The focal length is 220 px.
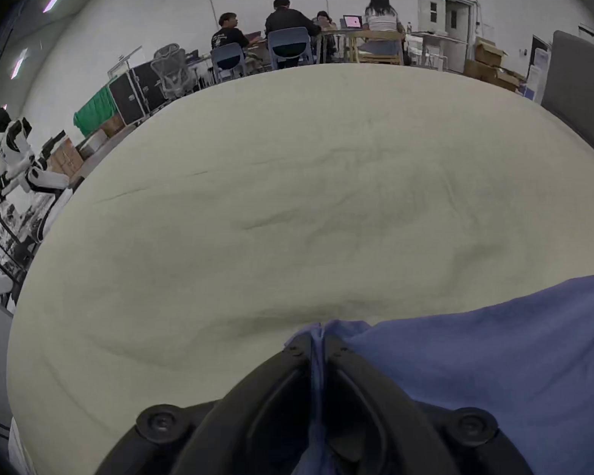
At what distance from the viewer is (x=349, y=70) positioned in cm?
59.2

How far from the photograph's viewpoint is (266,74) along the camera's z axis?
75.5 centimetres

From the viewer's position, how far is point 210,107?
516 mm

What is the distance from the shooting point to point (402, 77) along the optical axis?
49.3cm

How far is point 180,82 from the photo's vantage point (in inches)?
91.94

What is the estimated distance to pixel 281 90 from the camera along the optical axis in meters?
0.480

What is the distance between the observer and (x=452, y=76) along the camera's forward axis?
0.571m

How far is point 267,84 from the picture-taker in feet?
1.912
